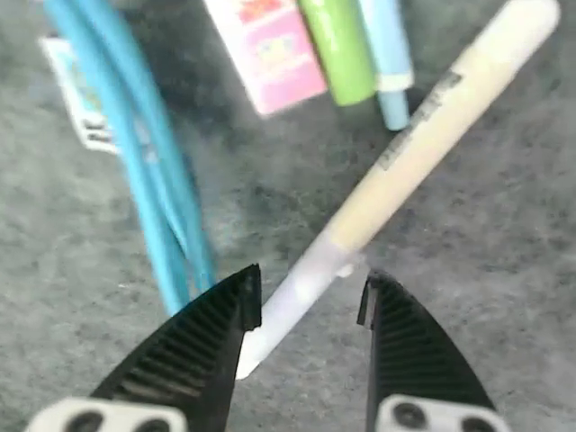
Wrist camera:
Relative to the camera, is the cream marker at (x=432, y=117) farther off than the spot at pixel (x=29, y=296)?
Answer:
No.
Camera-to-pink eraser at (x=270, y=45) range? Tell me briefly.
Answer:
I'd estimate 8.0 centimetres.
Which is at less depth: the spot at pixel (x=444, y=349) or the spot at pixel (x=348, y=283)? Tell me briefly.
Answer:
The spot at pixel (x=444, y=349).
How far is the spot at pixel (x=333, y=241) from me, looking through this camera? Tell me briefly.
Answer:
About 11.4 centimetres.
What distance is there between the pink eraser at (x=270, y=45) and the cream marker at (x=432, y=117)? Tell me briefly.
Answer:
It's about 4.1 centimetres.
